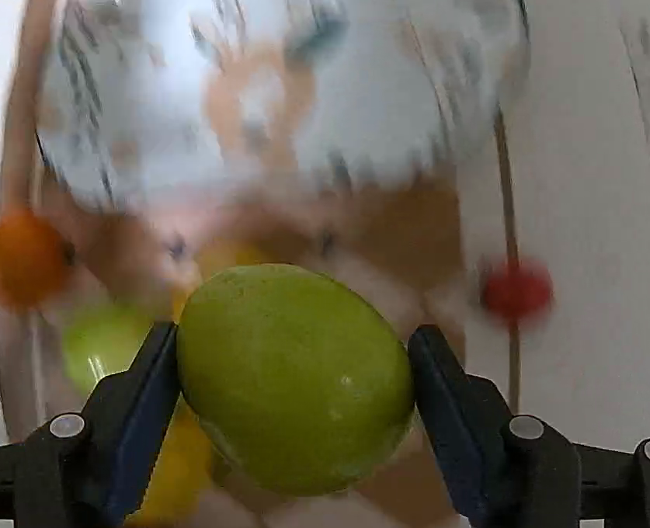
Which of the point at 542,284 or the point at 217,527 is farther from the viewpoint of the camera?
the point at 217,527

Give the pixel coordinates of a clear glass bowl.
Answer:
(283, 54)

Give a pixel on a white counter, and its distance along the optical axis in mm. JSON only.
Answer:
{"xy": [647, 147], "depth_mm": 184}

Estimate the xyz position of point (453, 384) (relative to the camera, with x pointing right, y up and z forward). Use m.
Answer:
(0.025, -0.023, 0.088)

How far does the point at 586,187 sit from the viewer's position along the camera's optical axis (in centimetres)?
19.3

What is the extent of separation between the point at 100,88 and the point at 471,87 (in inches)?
8.74

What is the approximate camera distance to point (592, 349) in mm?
192

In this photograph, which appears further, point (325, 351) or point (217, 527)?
point (217, 527)

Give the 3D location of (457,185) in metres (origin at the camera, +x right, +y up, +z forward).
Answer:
(0.061, 0.035, 0.211)

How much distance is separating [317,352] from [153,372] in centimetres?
3.4

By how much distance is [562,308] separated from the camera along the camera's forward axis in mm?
197

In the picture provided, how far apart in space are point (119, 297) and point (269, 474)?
20.3 centimetres

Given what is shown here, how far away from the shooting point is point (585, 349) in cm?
19.3

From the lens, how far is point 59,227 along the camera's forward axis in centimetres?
28.4

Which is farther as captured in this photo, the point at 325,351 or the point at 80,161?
the point at 80,161

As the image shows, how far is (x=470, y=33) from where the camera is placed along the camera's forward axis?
0.191 meters

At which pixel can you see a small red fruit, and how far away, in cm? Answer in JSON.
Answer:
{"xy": [516, 292], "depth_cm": 18.7}

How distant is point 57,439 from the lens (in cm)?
6.8

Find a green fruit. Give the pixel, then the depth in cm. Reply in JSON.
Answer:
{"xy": [293, 376], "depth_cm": 9.2}

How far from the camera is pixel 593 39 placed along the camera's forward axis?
190mm

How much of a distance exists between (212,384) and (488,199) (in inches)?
6.19
